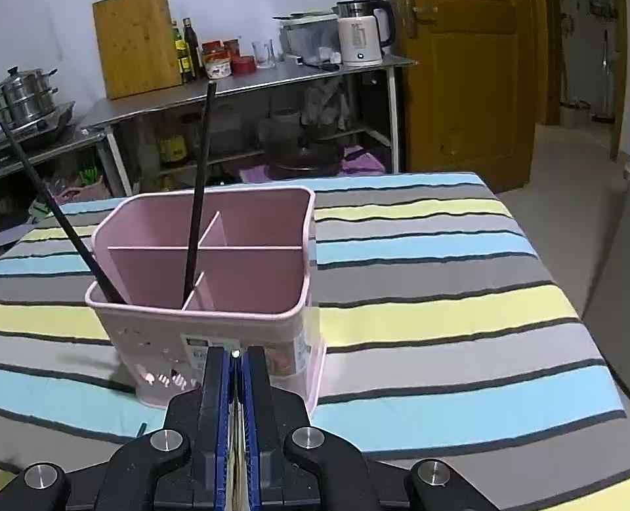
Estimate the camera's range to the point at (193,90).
1.26 m.
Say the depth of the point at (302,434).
0.08 m.
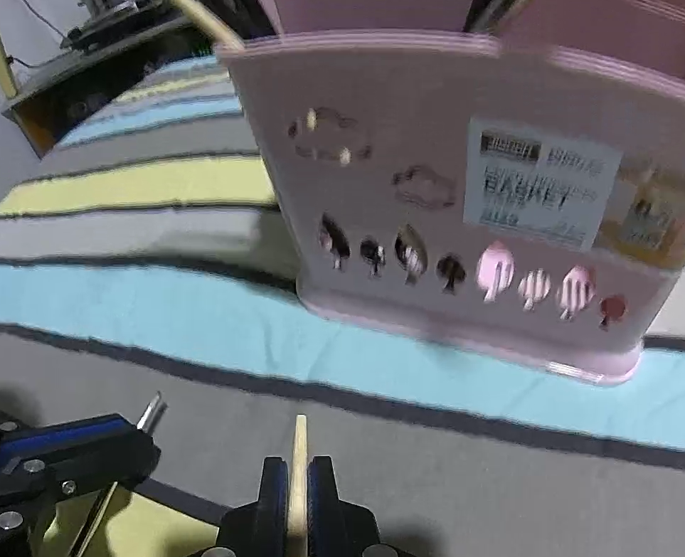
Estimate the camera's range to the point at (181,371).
0.17 m.
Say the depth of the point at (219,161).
0.27 m.
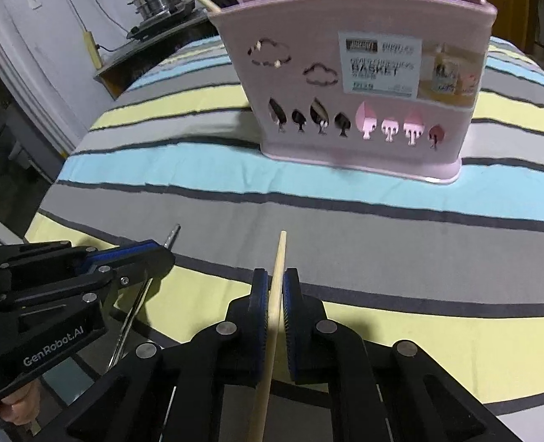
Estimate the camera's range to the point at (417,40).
0.08 m.
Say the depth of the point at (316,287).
0.13 m.
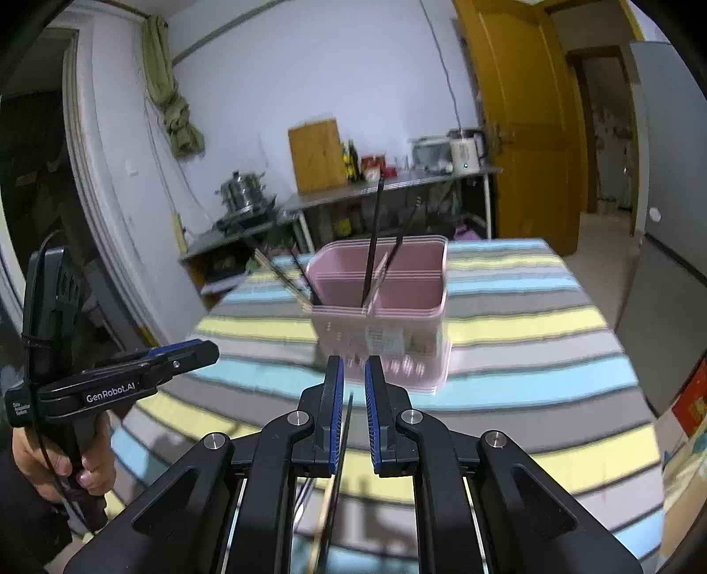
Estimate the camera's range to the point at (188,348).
0.17 m.
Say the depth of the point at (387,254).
0.31 m.
